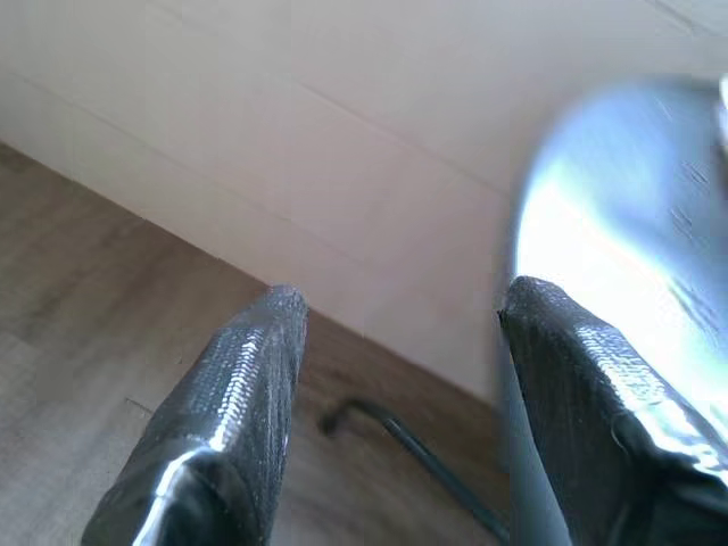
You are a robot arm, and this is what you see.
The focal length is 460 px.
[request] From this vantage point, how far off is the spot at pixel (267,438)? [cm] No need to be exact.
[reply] 7
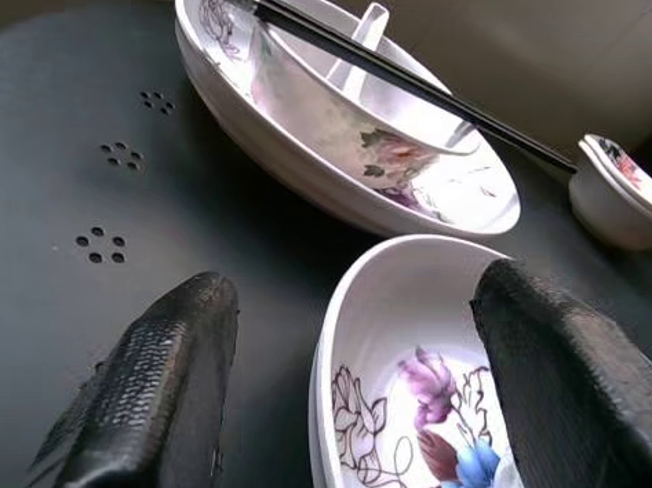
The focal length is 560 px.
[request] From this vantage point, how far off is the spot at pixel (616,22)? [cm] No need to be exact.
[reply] 58
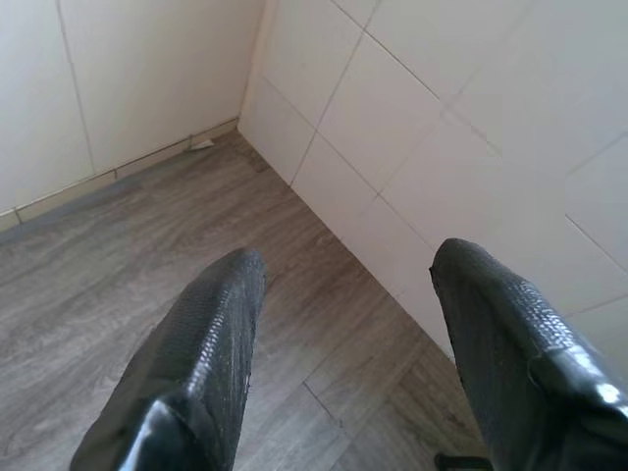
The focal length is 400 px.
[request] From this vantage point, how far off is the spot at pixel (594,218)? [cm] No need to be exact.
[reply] 57
